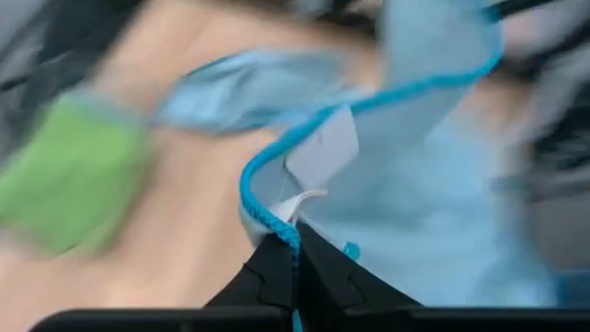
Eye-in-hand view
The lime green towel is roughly 19.9 centimeters across.
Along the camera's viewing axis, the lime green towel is 43.7 centimeters out.
